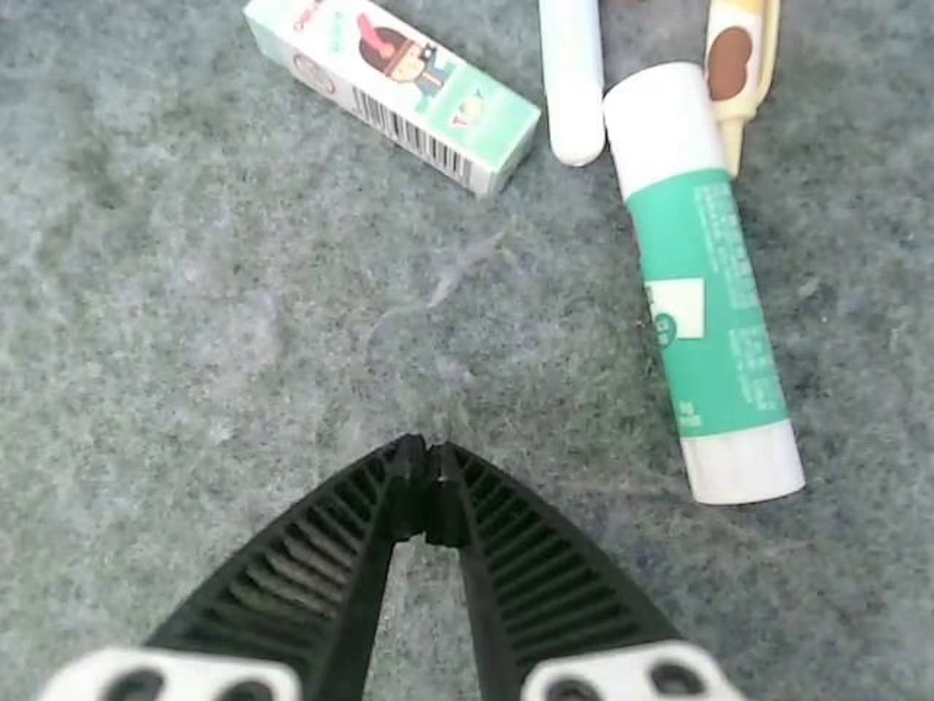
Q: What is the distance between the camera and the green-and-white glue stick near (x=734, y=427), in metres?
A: 0.120
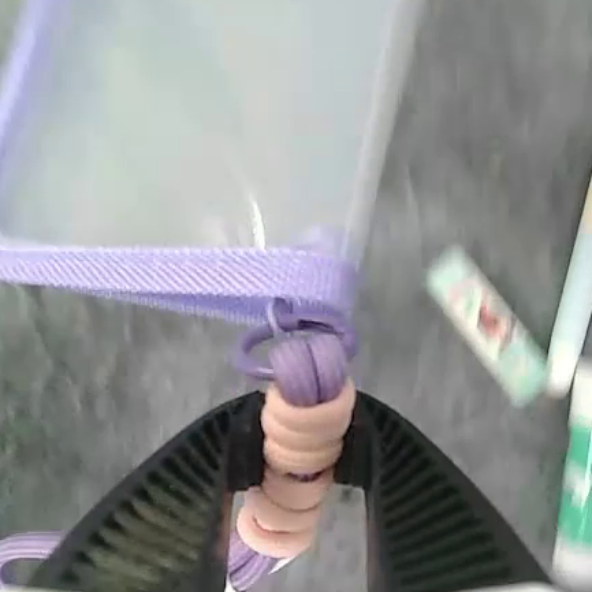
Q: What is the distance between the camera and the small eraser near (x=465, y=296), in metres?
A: 0.250
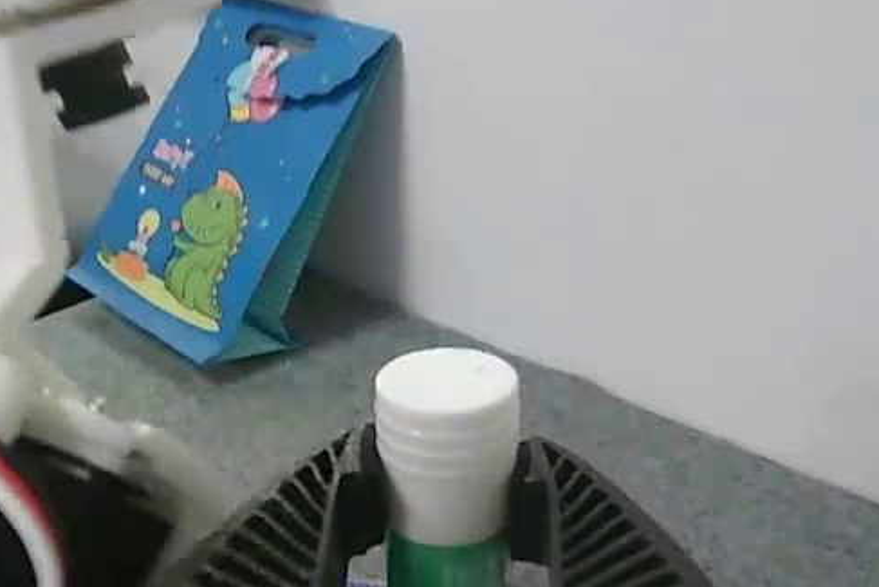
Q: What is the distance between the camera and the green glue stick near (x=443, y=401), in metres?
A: 0.116
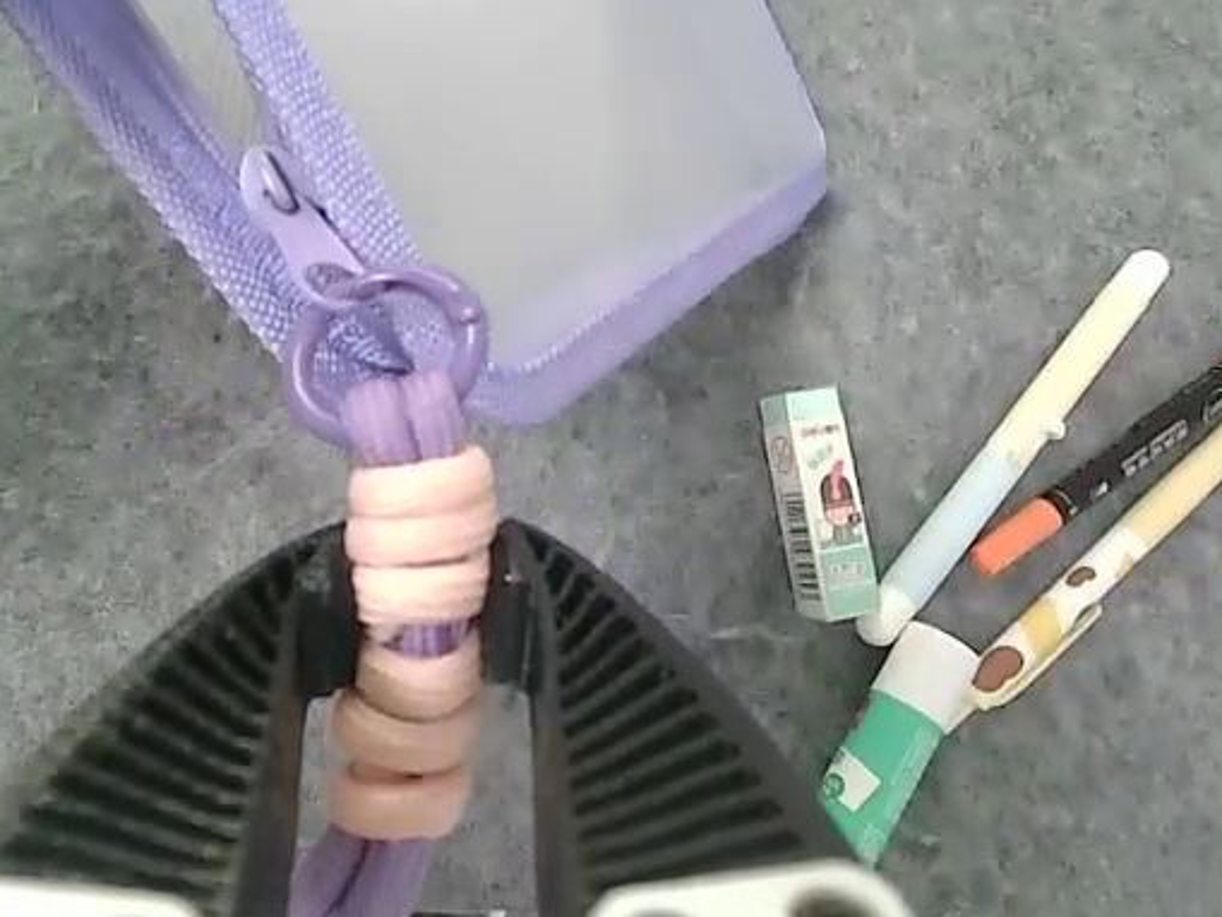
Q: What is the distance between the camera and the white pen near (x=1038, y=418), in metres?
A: 0.300
